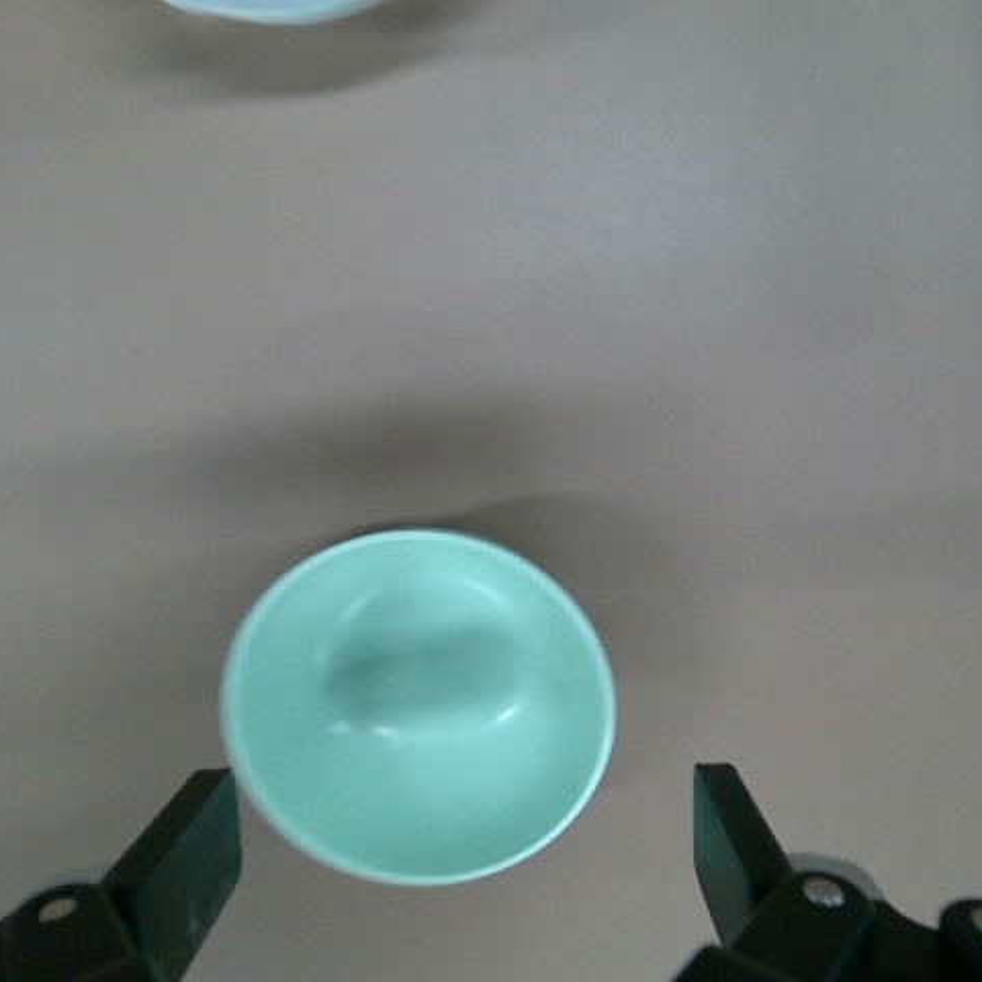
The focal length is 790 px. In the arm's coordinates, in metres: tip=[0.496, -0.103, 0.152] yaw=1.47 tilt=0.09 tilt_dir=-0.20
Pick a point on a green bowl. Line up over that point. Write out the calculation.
Green bowl: pixel (420, 710)
Going straight down, the gripper lands at: (489, 575)
Gap right in the picture ≈ -0.029 m
Gap up in the picture ≈ -0.061 m
Picture right, in the arm's axes = (cos(yaw), sin(yaw)) = (cos(1.47), sin(1.47)) = (0.101, 0.995)
Picture up, in the arm's axes = (-sin(yaw), cos(yaw)) = (-0.995, 0.101)
Move = gap right · picture right + gap up · picture up = -0.029 · (0.101, 0.995) + (-0.061) · (-0.995, 0.101) = (0.058, -0.035) m
New position = tip + move = (0.496, -0.103) + (0.058, -0.035) = (0.554, -0.138) m
Length of the move = √(0.058² + (-0.035)²) = 0.068 m
Lined up before moving (within 0.02 m)? 0.068 ≥ 0.02, so no
